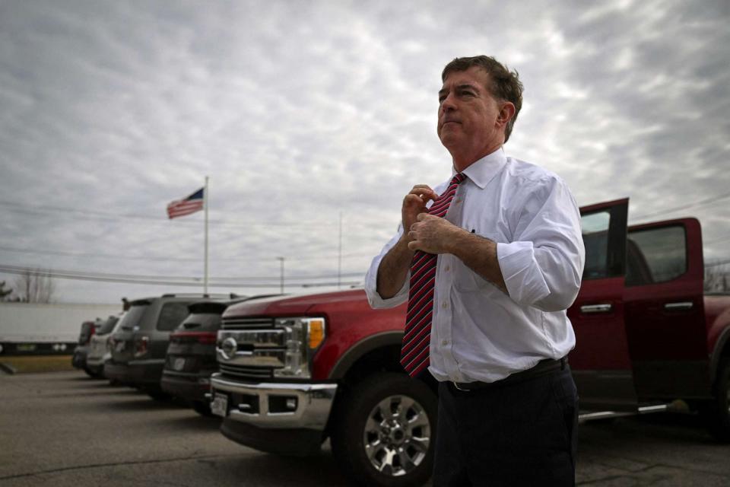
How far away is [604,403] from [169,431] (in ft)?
16.4

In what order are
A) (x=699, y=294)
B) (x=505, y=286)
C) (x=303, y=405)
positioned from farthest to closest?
1. (x=699, y=294)
2. (x=303, y=405)
3. (x=505, y=286)

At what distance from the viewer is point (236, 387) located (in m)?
4.55

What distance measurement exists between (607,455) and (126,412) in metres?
6.76

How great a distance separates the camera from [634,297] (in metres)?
5.32

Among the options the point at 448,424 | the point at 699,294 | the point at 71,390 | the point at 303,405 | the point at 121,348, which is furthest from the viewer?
the point at 71,390

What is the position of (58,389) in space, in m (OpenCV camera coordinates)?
(-6.52, 3.09, 13.09)

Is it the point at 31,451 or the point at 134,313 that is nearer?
the point at 31,451

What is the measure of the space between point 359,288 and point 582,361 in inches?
72.1

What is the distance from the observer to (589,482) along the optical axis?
4.57 metres

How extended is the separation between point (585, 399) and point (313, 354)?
7.00 ft

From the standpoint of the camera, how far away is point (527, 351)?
181 centimetres

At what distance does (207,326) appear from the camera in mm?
7574

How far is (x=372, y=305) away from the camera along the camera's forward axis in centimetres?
225

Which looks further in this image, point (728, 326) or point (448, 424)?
point (728, 326)

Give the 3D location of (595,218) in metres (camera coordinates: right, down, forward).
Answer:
(1.99, -0.21, 5.31)

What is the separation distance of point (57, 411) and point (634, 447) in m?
7.84

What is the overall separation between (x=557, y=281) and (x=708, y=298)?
5.14m

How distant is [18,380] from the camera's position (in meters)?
15.5

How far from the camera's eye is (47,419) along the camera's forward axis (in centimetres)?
818

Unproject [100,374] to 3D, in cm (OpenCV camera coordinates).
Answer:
(-640, 318, 1492)

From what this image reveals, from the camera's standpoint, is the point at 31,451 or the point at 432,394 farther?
the point at 31,451

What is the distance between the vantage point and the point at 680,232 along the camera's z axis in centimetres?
561
